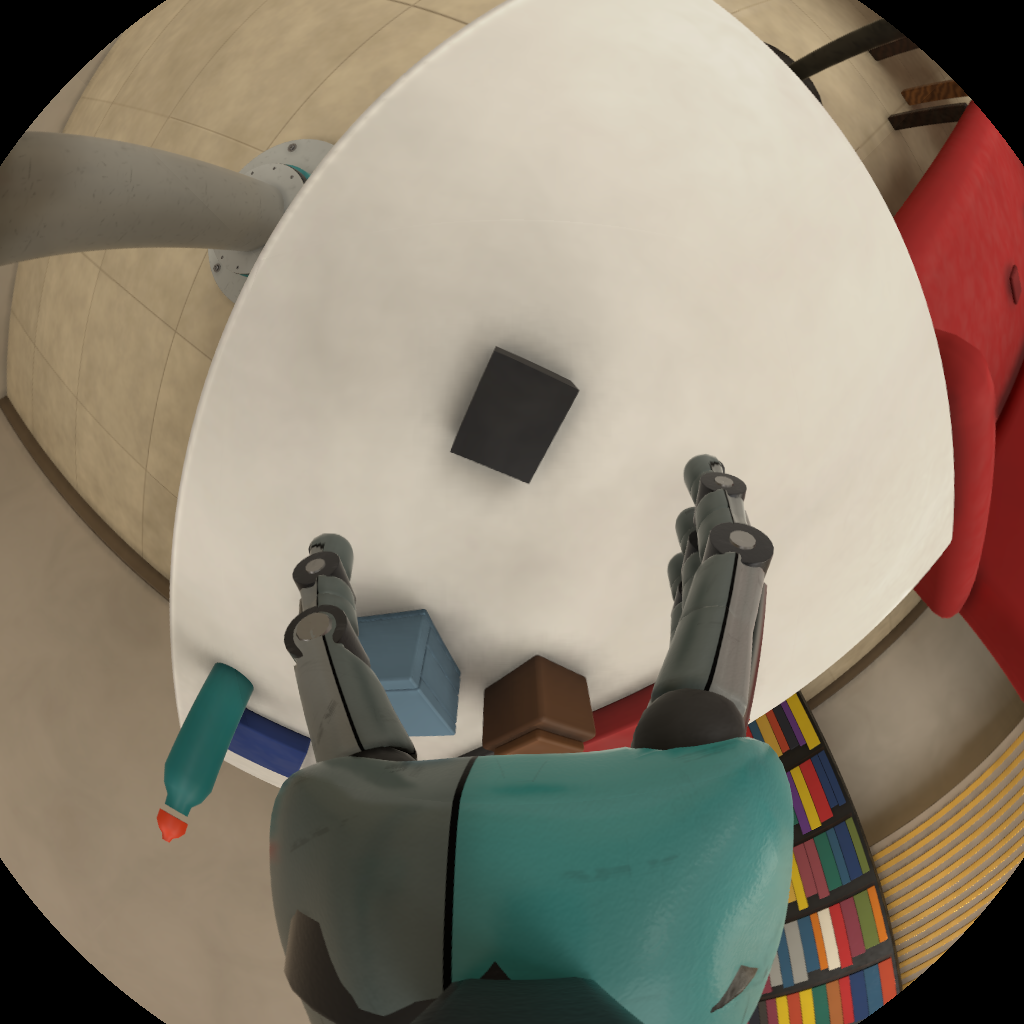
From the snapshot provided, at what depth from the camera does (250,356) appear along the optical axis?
0.156 metres

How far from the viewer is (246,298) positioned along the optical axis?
0.139m

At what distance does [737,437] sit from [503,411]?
0.137 m

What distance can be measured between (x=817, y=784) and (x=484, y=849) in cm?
265.4

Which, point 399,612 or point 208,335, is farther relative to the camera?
point 208,335

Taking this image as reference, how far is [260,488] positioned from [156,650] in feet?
5.637

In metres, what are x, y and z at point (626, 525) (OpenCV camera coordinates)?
(0.068, 0.008, 0.215)

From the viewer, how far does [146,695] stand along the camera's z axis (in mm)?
851

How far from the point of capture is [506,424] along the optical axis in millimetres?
161

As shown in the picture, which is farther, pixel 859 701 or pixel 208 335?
pixel 859 701

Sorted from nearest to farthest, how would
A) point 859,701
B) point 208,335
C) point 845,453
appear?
point 845,453, point 208,335, point 859,701

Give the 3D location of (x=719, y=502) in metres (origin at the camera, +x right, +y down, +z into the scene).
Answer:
(0.050, -0.002, 0.080)

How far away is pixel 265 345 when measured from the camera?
0.505 feet

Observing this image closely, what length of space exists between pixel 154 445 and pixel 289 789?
61.90 inches

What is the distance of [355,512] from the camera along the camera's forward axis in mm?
208

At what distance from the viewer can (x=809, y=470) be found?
0.196 meters

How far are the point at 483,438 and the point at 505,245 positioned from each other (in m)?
0.091

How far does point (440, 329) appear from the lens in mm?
158

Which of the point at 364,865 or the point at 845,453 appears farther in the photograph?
the point at 845,453

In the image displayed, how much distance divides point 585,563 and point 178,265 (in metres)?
1.354

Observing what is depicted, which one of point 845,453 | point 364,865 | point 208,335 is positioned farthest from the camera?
point 208,335

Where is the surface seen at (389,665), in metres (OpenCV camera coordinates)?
(-0.075, 0.094, 0.207)

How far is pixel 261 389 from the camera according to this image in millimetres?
166
